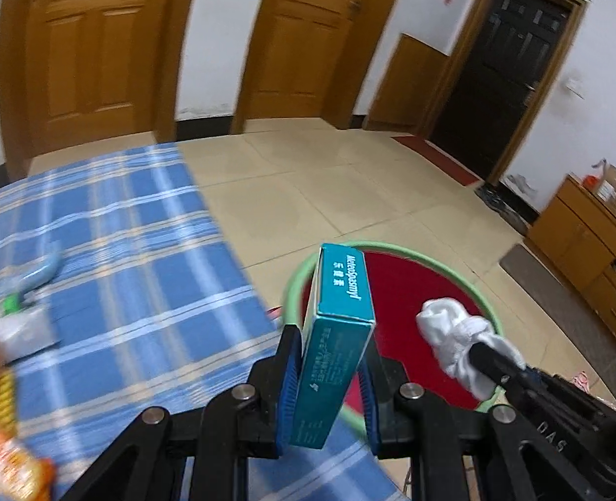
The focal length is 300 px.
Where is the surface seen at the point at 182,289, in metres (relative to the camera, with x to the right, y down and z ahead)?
(-0.101, 0.031, 0.228)

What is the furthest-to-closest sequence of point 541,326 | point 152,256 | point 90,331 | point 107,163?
1. point 541,326
2. point 107,163
3. point 152,256
4. point 90,331

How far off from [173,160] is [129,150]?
2.88 inches

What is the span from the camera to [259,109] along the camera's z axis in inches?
73.94

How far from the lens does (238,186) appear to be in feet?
4.292

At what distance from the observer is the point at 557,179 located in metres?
1.694

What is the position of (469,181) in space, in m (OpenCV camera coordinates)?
(1.307, -0.573, 2.175)

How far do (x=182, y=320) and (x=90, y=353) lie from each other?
0.078m

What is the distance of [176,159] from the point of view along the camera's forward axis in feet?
1.163

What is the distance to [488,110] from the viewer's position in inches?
82.05

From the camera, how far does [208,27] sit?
110.8 cm

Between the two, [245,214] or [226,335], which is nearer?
[226,335]

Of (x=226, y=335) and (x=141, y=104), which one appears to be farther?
(x=141, y=104)

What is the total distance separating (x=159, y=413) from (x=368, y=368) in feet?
0.211

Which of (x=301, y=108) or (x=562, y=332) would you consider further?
(x=301, y=108)

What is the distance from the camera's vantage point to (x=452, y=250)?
1.369 meters

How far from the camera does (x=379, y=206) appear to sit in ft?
4.867

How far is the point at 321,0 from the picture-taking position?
1465mm

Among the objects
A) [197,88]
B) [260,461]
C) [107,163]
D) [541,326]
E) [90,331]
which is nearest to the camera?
[260,461]

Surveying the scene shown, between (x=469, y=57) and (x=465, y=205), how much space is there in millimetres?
1543

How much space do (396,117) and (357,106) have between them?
511mm

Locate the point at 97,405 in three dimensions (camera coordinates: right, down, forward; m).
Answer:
(-0.141, 0.099, 0.144)

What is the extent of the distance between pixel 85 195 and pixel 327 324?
32.7cm
